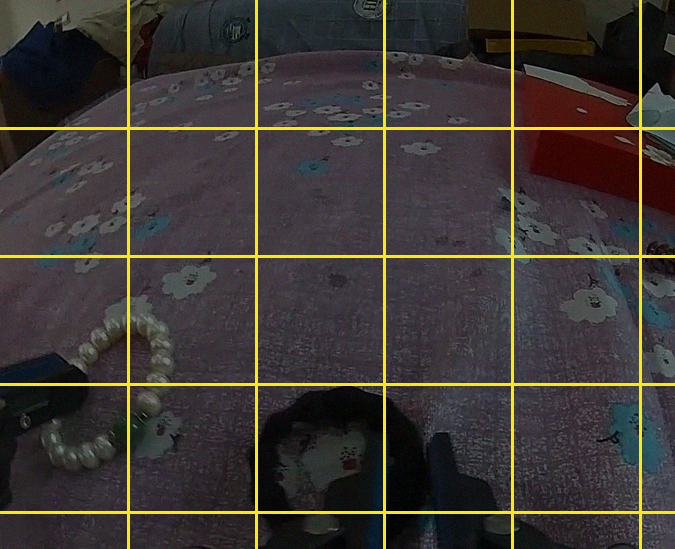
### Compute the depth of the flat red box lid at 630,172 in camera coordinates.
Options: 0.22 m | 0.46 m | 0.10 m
0.22 m

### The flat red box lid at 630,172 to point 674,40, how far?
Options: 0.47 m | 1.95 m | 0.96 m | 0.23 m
0.96 m

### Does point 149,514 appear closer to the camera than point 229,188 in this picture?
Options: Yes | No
Yes

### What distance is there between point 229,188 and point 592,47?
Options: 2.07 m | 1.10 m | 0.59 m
1.10 m

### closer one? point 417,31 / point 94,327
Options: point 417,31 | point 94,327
point 94,327

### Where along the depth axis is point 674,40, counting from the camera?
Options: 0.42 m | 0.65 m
0.65 m

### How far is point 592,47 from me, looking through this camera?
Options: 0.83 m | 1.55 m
0.83 m

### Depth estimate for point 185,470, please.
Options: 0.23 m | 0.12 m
0.12 m

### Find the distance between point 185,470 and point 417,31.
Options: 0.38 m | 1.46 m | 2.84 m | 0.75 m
1.46 m

